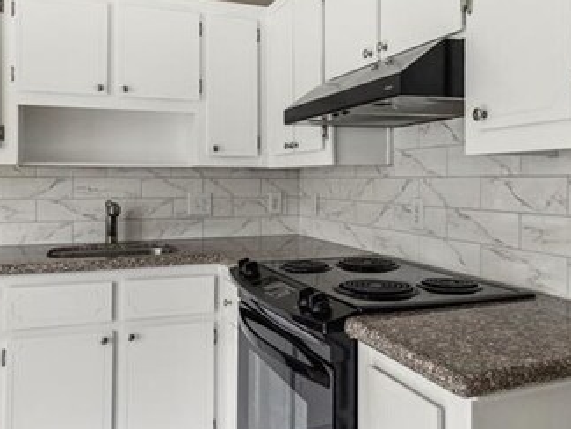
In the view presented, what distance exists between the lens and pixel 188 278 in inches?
94.8

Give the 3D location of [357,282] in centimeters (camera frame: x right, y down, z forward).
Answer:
(24, 22, 180)

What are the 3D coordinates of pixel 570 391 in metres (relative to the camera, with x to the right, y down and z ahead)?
(0.59, 0.36, 1.15)

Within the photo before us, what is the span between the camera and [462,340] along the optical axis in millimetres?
1229

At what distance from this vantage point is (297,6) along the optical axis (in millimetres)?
2458

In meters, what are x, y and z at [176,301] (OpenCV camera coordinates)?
(-0.48, 0.37, 2.39)

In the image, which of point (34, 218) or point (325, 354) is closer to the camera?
point (325, 354)

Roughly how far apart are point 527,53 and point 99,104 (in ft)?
6.39

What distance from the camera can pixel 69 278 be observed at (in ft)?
7.27

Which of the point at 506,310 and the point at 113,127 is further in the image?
the point at 113,127

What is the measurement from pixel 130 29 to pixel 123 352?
4.89 feet

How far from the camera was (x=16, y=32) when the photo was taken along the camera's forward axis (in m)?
2.36

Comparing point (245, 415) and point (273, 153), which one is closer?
point (245, 415)

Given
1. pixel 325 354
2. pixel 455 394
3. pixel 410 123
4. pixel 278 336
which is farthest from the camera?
pixel 410 123

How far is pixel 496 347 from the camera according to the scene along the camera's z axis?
1.18 metres

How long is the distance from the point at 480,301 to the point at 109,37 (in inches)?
78.9

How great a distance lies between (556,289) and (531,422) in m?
0.64

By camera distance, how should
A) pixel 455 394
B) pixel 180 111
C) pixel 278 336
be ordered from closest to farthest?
1. pixel 455 394
2. pixel 278 336
3. pixel 180 111

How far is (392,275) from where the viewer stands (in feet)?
6.63

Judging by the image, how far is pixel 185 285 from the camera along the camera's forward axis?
240 cm

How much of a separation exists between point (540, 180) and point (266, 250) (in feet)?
4.40

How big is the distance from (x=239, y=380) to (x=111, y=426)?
566mm

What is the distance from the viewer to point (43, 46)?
2401mm
